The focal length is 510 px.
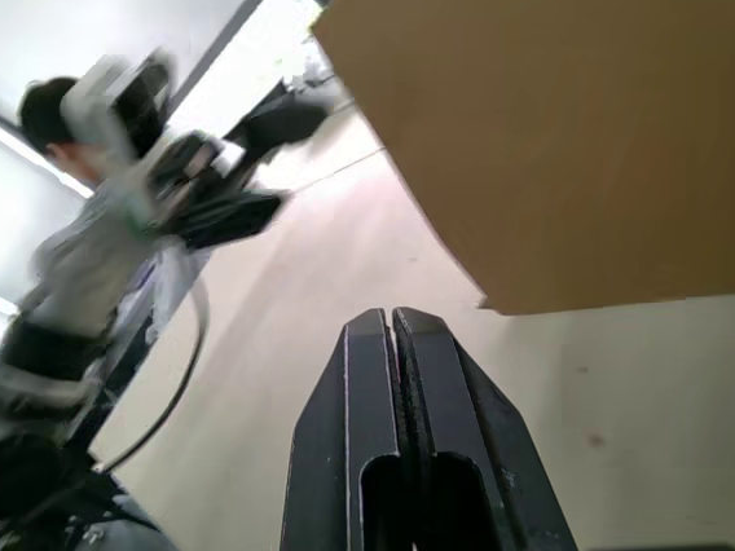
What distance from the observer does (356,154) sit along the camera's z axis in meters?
0.533

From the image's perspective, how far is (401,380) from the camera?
7.5cm

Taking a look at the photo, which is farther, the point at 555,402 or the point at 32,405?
the point at 32,405

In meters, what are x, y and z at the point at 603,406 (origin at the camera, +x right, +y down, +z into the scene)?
(0.084, 0.047, 0.183)

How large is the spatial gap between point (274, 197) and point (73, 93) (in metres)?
0.120

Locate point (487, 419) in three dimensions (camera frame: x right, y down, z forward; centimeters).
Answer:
(1.6, 1.9, 6.8)

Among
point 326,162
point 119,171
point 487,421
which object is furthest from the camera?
point 326,162

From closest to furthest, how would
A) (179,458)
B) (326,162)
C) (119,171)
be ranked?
(119,171)
(179,458)
(326,162)

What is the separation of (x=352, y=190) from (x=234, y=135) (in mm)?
191

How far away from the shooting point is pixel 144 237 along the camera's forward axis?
306 mm

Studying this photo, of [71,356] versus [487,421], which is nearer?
[487,421]

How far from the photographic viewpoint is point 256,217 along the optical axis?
281 millimetres

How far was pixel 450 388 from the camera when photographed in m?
0.071

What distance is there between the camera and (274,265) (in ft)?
1.671

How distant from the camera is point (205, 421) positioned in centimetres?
40.1

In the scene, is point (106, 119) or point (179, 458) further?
point (179, 458)

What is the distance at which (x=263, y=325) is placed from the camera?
0.442 meters

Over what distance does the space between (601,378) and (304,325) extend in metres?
0.236

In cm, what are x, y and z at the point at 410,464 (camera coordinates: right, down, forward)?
(0.5, 2.4, 6.4)

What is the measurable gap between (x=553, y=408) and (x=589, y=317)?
41 millimetres

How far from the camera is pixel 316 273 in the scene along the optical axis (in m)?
0.428

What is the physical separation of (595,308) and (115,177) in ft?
0.838
